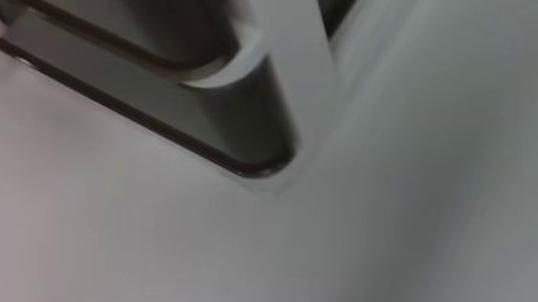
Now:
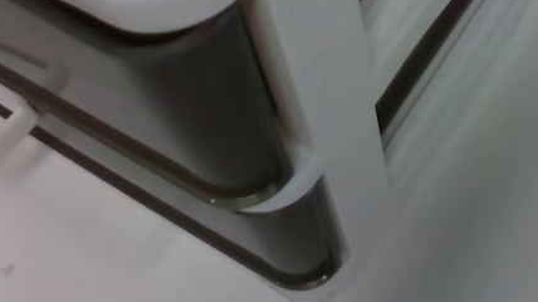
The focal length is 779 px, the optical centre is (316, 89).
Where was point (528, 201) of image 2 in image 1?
[467, 96]
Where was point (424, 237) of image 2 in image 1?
[372, 132]
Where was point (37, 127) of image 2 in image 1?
[7, 41]
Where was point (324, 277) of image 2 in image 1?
[278, 166]
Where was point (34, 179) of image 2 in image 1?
[2, 94]
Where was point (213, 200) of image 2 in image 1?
[164, 74]
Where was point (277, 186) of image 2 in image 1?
[223, 61]
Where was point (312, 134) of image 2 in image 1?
[252, 8]
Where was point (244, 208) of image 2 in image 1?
[192, 81]
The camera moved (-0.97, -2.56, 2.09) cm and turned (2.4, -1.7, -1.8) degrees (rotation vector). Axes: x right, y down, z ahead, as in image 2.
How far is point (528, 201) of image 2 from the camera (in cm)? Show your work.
Same point in image 1: (467, 96)
Lens distortion: small
With the camera's turn undone = (467, 96) rotated by (-2.4, 1.7, 1.8) degrees = (491, 134)
Shift in y = 134 - 201 = -67 px
Pixels from centre = 134 - 89 = 45 px
Depth = (focal length * move down - pixels from centre * move ahead) / shift = (779 * (-2.56) - 45 * 2.09) / (-67) = (-1994.24 - 94.05) / (-67) = -2088.29 / (-67) = 31.2 cm
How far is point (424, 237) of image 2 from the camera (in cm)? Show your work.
Same point in image 1: (372, 132)
Lens distortion: small
With the camera's turn undone = (372, 132) rotated by (-2.4, 1.7, 1.8) degrees = (394, 167)
Shift in y = 167 - 237 = -70 px
Pixels from centre = 167 - 89 = 78 px
Depth = (focal length * move down - pixels from centre * move ahead) / shift = (779 * (-2.56) - 78 * 2.09) / (-70) = (-1994.24 - 163.02) / (-70) = -2157.26 / (-70) = 30.8 cm
